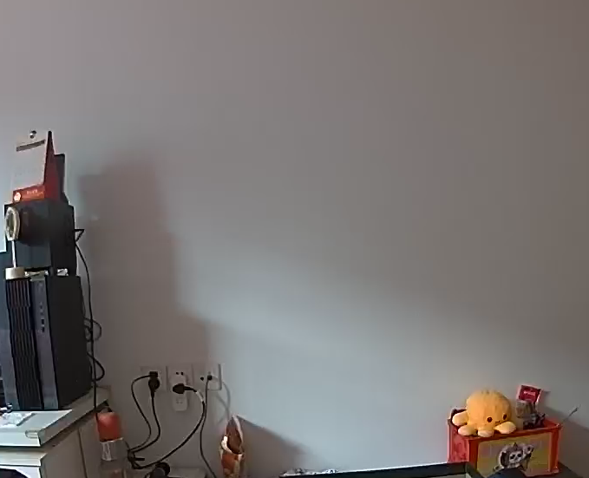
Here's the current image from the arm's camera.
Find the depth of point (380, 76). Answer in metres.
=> 1.75
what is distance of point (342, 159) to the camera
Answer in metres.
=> 1.71
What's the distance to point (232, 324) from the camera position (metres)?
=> 1.64
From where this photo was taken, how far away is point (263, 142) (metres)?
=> 1.71
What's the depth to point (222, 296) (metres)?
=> 1.65
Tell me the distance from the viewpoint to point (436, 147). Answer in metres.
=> 1.72
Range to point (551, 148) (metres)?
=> 1.74
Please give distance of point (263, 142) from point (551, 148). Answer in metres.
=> 1.01
